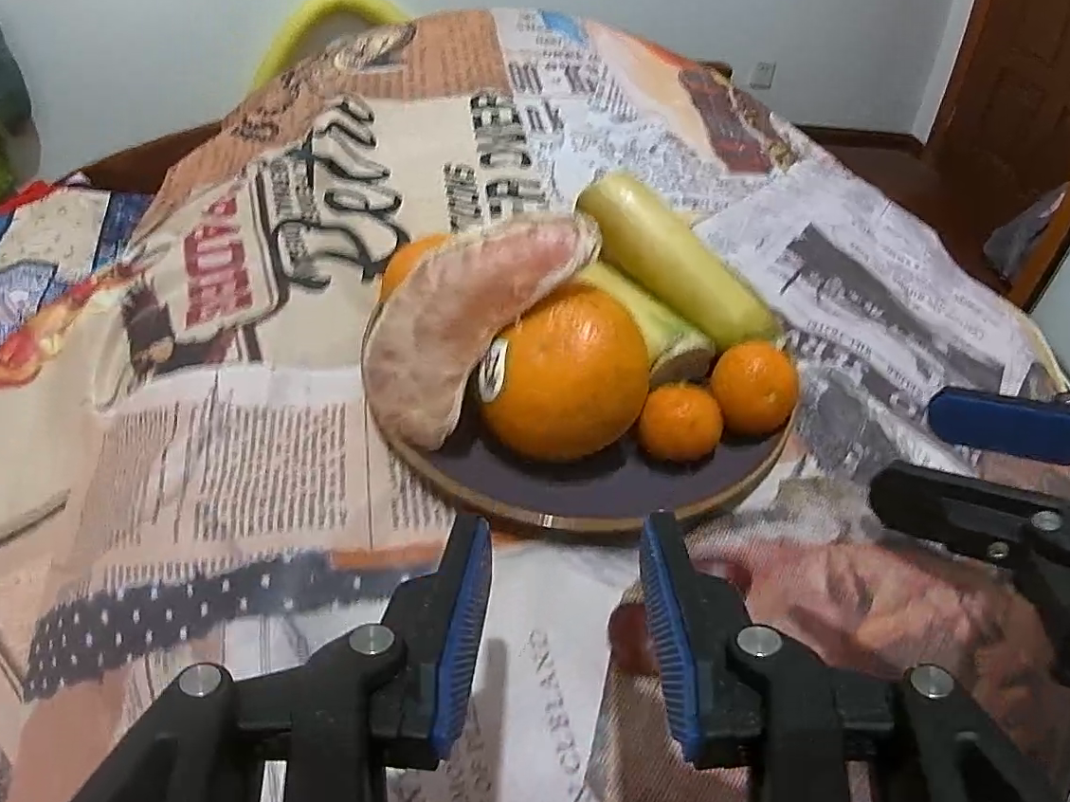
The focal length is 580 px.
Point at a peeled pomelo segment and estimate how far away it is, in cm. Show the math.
Location: (464, 322)
Endpoints: (376, 418), (544, 212)
Apparent size = √((544 - 376)² + (418 - 212)²) = 266 px
Physical size ≈ 9.6 cm
Depth = focal length × physical size / apparent size = 580 × 9.6 / 266 = 20.9 cm
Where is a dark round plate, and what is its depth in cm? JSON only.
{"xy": [569, 498], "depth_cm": 21.0}
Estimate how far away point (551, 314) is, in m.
0.199
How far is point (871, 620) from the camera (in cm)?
17.9
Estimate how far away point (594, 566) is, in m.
0.197
